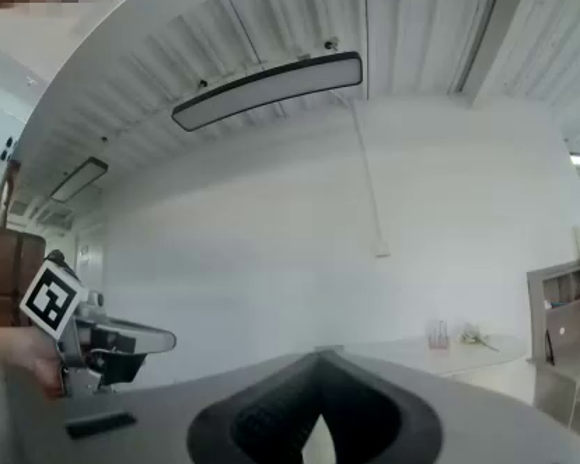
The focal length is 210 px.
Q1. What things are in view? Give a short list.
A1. Ceiling lights, white wall, gripper, black-and-white square marker, table, shelf

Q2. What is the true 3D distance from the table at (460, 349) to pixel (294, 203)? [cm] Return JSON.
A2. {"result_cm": 134}

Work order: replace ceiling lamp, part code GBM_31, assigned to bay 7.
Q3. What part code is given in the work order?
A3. GBM_31

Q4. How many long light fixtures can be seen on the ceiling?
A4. Two long light fixtures can be seen on the ceiling.

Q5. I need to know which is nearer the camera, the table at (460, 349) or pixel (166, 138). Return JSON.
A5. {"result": "table at (460, 349)"}

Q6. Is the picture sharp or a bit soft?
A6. The picture is a bit soft, with little fine detail.

